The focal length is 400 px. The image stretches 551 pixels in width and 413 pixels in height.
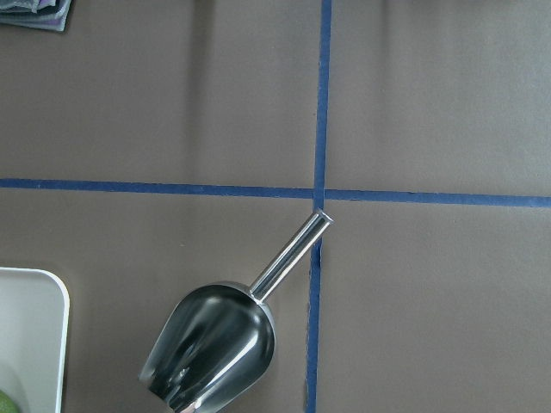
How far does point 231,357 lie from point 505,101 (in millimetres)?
354

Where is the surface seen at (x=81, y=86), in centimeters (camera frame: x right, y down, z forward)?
(-20.5, -12.5, 41.7)

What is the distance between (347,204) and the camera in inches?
15.31

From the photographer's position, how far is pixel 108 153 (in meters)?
0.409

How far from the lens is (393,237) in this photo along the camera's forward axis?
0.384 meters

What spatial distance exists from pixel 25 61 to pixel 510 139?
50.3cm

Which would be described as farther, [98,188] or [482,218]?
[98,188]

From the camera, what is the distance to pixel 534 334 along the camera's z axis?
369 millimetres

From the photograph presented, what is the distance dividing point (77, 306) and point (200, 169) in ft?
0.610

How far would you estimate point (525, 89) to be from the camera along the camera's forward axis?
0.385 m

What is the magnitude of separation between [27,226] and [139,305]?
0.469 ft

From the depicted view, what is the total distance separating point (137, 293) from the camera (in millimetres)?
397

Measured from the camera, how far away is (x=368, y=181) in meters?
0.389

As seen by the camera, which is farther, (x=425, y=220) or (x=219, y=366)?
(x=425, y=220)

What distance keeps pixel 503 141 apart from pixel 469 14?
0.132 metres

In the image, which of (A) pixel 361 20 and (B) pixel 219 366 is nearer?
(B) pixel 219 366

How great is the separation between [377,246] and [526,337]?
160 millimetres

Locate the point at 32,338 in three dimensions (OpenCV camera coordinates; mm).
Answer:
(-244, 134, 397)

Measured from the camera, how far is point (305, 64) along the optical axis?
1.318ft

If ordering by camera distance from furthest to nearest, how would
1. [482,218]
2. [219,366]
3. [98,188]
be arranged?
1. [98,188]
2. [482,218]
3. [219,366]

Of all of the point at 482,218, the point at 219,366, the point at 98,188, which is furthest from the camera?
the point at 98,188

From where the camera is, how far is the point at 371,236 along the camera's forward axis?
1.264 feet

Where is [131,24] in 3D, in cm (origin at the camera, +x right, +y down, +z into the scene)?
(-15.3, -19.0, 41.8)
